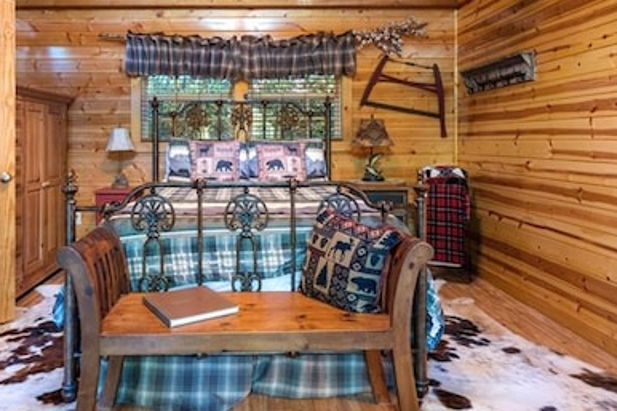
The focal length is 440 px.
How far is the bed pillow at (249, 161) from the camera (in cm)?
412.9
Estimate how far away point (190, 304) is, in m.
1.732
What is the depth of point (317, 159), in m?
4.227
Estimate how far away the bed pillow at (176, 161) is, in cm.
412.1
